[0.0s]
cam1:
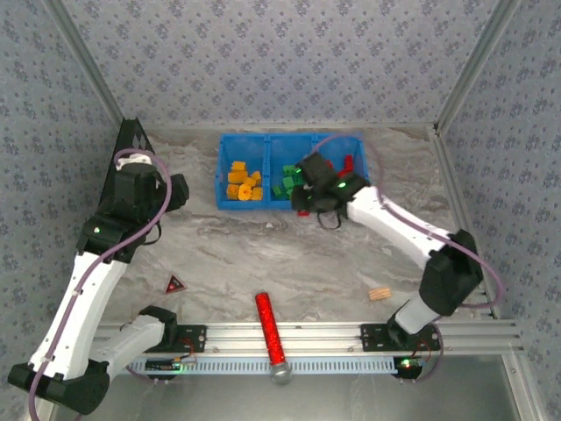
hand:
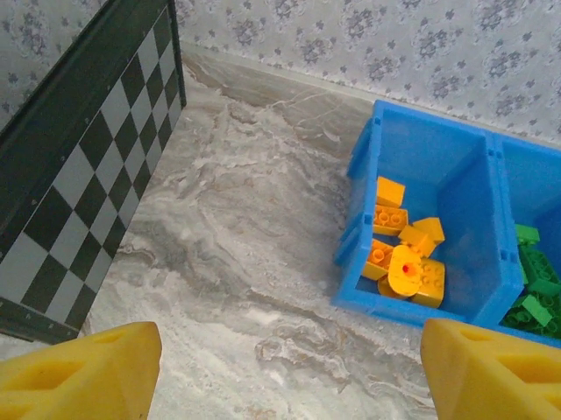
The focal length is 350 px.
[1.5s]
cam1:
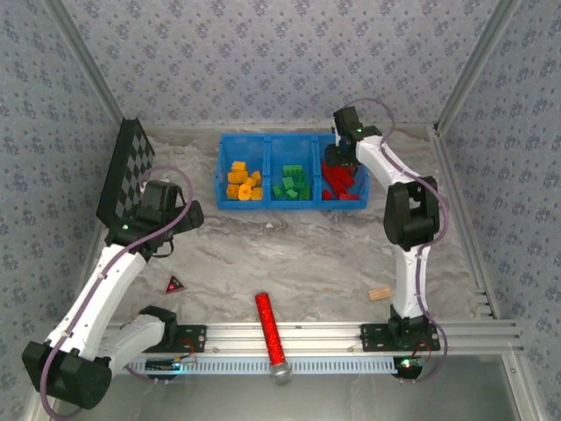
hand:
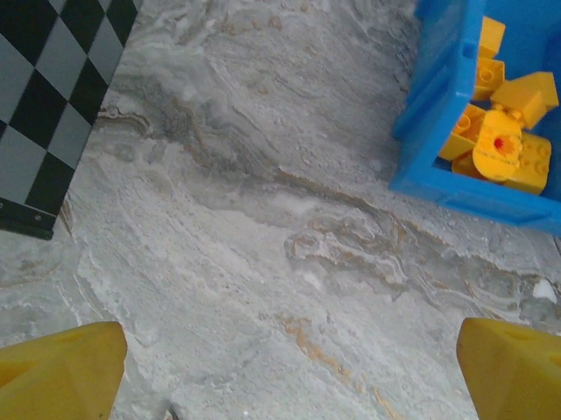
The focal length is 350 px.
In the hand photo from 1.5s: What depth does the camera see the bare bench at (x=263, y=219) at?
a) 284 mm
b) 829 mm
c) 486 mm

a)

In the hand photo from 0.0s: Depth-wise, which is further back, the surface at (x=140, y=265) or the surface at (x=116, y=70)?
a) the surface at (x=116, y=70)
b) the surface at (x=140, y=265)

b)

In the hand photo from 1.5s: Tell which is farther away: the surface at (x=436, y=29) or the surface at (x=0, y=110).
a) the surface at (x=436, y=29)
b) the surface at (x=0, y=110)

a)

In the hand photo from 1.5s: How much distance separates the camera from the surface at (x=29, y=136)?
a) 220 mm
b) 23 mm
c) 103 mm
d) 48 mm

a)

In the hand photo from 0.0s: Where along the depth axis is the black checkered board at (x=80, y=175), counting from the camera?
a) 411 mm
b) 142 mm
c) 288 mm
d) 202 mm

c)

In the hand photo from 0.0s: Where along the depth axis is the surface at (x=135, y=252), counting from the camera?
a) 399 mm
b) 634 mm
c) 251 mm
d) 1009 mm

a)

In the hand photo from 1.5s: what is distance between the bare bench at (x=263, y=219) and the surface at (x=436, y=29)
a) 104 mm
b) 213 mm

b)

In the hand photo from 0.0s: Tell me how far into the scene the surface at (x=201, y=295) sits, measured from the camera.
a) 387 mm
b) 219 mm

a)

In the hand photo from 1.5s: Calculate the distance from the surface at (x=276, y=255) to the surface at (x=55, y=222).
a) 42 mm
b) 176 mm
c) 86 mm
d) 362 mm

b)

